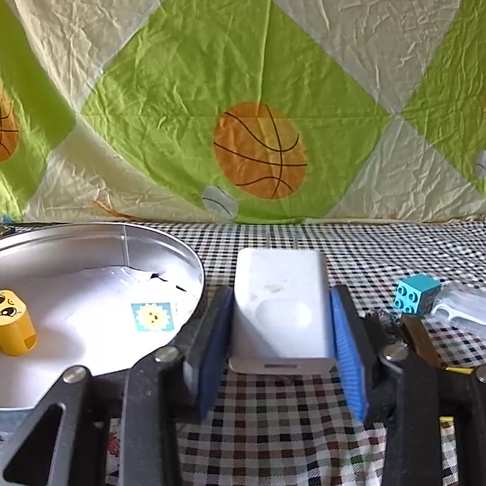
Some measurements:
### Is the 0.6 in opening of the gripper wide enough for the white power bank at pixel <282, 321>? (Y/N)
N

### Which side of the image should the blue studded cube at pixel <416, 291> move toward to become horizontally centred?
left

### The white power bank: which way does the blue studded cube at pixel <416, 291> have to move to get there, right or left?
left

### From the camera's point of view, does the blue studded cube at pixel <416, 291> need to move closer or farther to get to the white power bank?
closer

